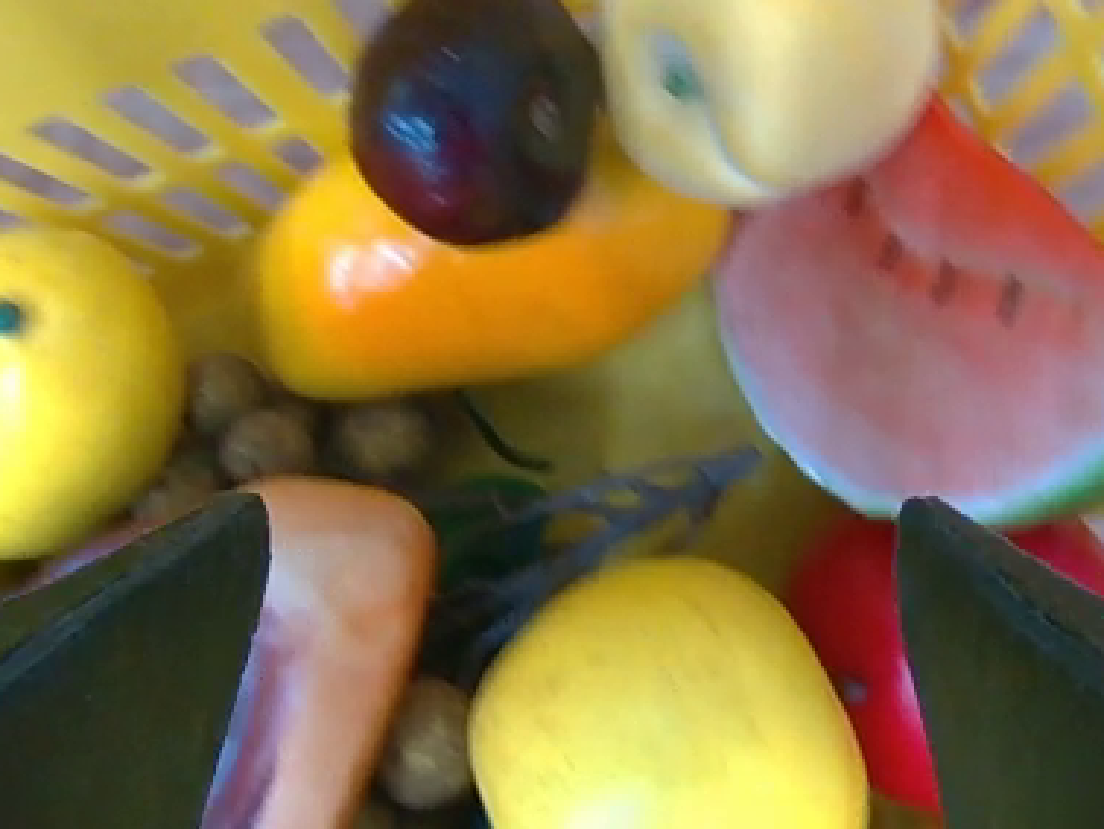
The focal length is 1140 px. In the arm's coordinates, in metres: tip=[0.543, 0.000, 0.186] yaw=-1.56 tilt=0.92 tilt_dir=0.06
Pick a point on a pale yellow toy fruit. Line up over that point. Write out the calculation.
Pale yellow toy fruit: at (670, 772)
Going straight down, the gripper lands at: (622, 486)
Offset right in the image ≈ 0.011 m
Offset up in the image ≈ -0.047 m
Image right, in the arm's axes = (cos(yaw), sin(yaw)) = (cos(-1.56), sin(-1.56)) = (0.011, -1.000)
Image up, in the arm's axes = (-sin(yaw), cos(yaw)) = (1.000, 0.011)
Move = offset right · image right + offset up · image up = 0.011 · (0.011, -1.000) + (-0.047) · (1.000, 0.011) = (-0.047, -0.012) m
New position = tip + move = (0.543, 0.000) + (-0.047, -0.012) = (0.496, -0.012) m
Length of the move = √((-0.047)² + (-0.012)²) = 0.049 m
Lined up before the move (within 0.02 m)? 0.049 ≥ 0.02, so no
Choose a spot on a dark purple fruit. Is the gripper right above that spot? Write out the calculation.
Dark purple fruit: at (474, 106)
Going straight down, the gripper lands at: (622, 486)
Offset right in the image ≈ -0.022 m
Offset up in the image ≈ 0.068 m
Image right, in the arm's axes = (cos(yaw), sin(yaw)) = (cos(-1.56), sin(-1.56)) = (0.011, -1.000)
Image up, in the arm's axes = (-sin(yaw), cos(yaw)) = (1.000, 0.011)
Move = offset right · image right + offset up · image up = -0.022 · (0.011, -1.000) + 0.068 · (1.000, 0.011) = (0.068, 0.023) m
New position = tip + move = (0.543, 0.000) + (0.068, 0.023) = (0.611, 0.023) m
Length of the move = √(0.068² + 0.023²) = 0.072 m
Lined up (within 0.02 m)? 0.072 ≥ 0.02, so no
